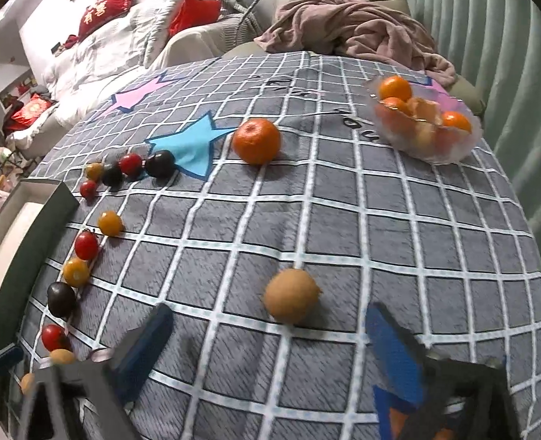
What's the distance from my viewpoint to the surface at (276, 241)? I need it in inches.

5.6 inches.

Find the distance between the brown fruit at (291, 300) and the camera. I need it in inches.

4.0 inches.

